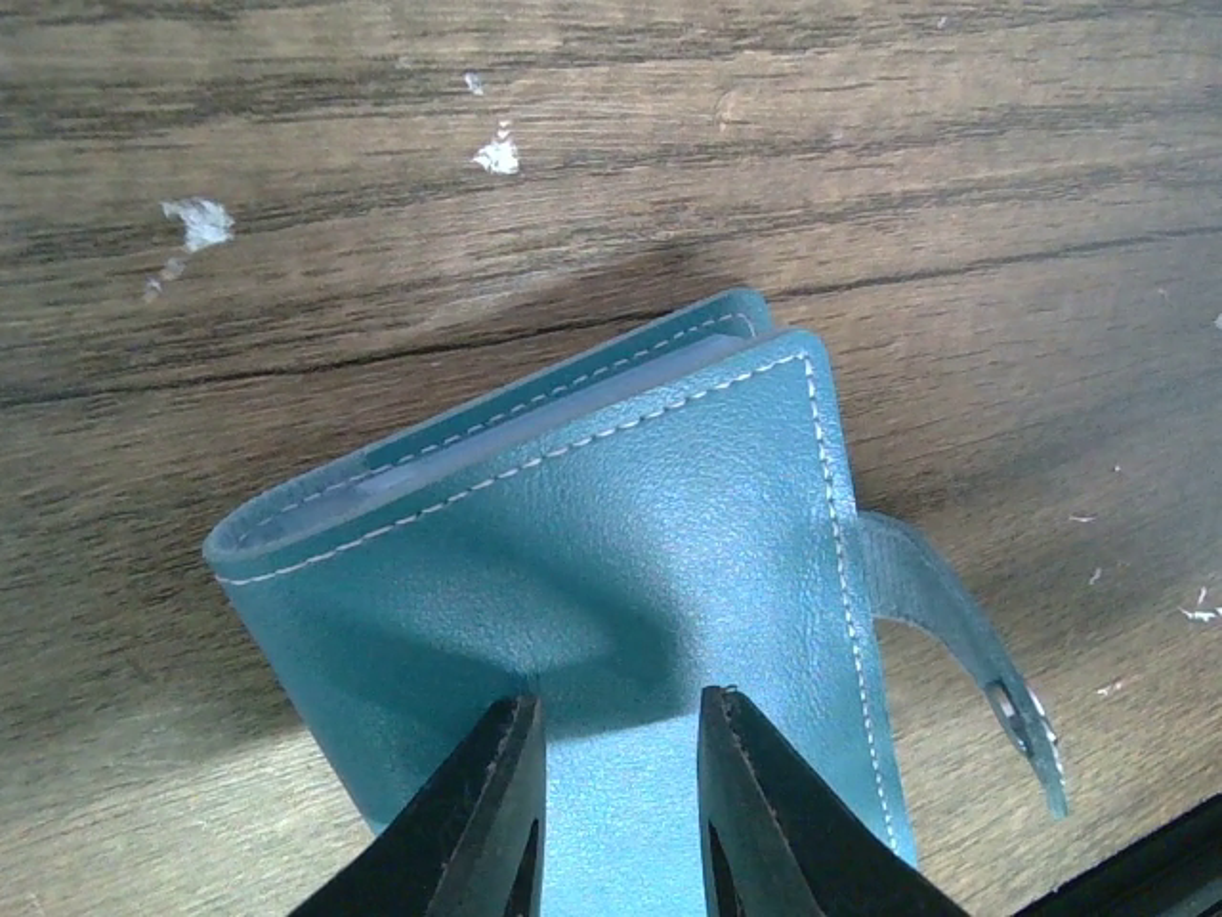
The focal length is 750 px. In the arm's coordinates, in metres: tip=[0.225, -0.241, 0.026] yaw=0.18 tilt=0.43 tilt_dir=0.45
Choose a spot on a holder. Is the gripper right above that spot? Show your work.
Holder: at (611, 554)
Spot straight below the gripper: (613, 723)
Gap right in the picture: about -0.001 m
Gap up in the picture: about 0.024 m
Picture right, in the arm's axes = (cos(yaw), sin(yaw)) = (cos(0.18), sin(0.18)) = (0.984, 0.179)
Picture up, in the arm's axes = (-sin(yaw), cos(yaw)) = (-0.179, 0.984)
Move = gap right * picture right + gap up * picture up = -0.001 * (0.984, 0.179) + 0.024 * (-0.179, 0.984) = (-0.005, 0.023) m
Target = tip + move = (0.225, -0.241) + (-0.005, 0.023) = (0.220, -0.218) m
Distance to move = sqrt((-0.005)^2 + 0.023^2) = 0.024 m
Lined up (within 0.02 m)? 0.024 >= 0.02, so no
